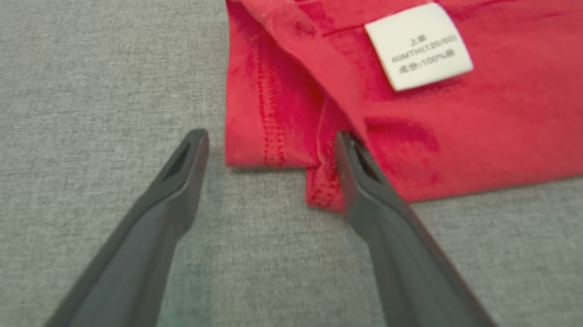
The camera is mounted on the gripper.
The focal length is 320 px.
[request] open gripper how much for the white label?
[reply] 2.6 cm
